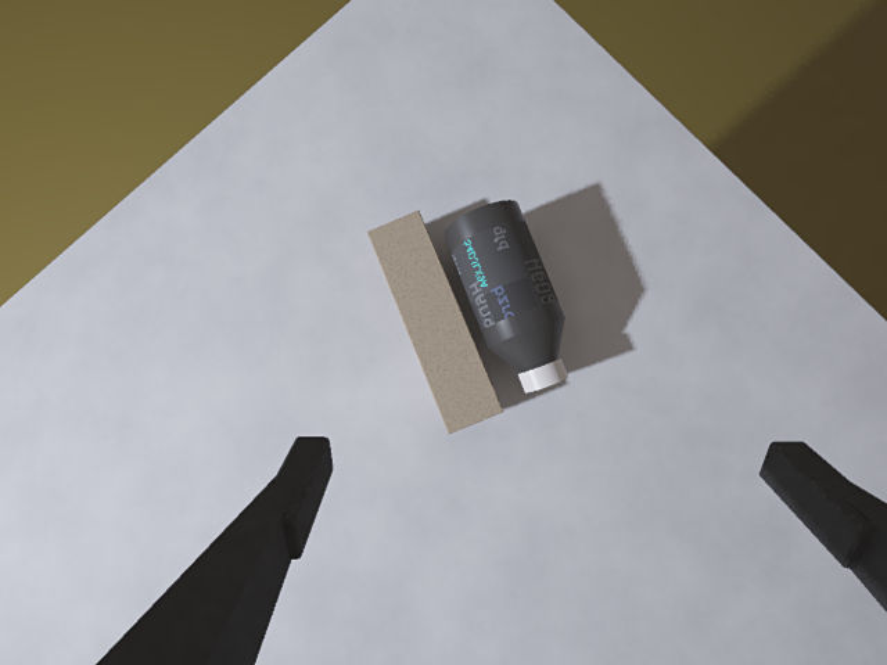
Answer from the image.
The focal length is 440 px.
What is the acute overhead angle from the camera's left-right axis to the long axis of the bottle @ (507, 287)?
69°.
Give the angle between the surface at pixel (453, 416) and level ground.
0°.
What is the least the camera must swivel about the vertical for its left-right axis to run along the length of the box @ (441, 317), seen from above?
68°.
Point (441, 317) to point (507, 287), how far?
2 inches.
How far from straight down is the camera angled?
6°.
